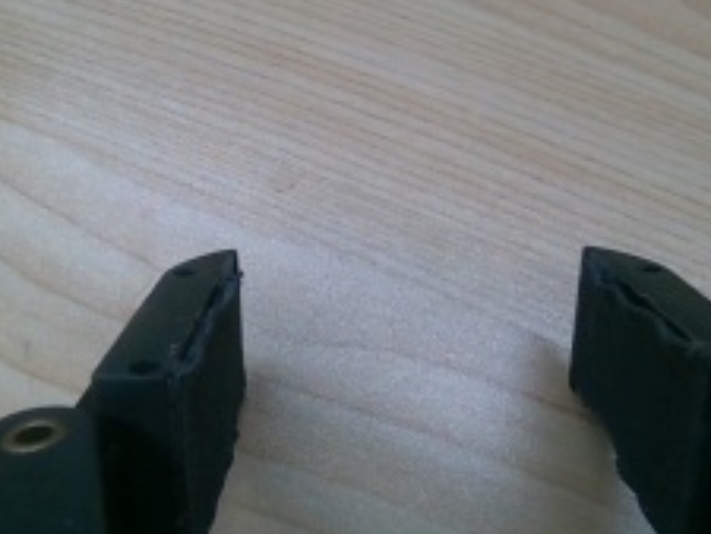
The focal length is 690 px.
Measured from the camera, is the spot at column 282, row 519 farther than the spot at column 364, row 241?
(A) Yes
(B) No
Answer: B
Measured from the camera, is the spot at column 169, row 364 farther than the spot at column 83, row 83?
(A) Yes
(B) No
Answer: B
Measured from the camera, is the spot at column 646, row 377 farther than the spot at column 579, row 74?
(A) Yes
(B) No
Answer: B
the depth at the spot at column 529, row 478?
(A) 0.162 m
(B) 0.102 m
Answer: B
